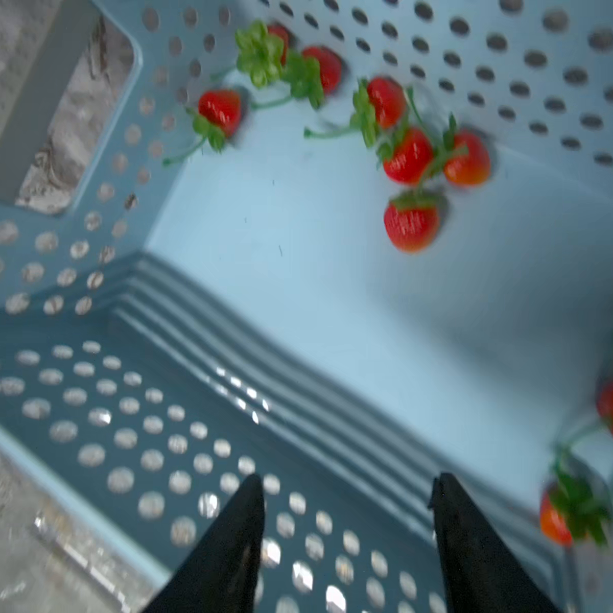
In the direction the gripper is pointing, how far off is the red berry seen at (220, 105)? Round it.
14 centimeters
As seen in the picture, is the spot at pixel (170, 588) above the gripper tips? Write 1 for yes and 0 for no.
0
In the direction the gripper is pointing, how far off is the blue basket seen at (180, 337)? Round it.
11 centimeters
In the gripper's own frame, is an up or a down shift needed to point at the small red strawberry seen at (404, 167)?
up
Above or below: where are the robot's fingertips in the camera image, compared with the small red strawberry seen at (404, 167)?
below
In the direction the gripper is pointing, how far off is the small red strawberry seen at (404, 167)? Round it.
11 centimeters
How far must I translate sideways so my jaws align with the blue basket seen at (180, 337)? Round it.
left 10 centimeters
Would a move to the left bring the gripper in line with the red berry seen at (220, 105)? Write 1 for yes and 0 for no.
1
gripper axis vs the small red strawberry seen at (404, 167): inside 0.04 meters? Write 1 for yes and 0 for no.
0
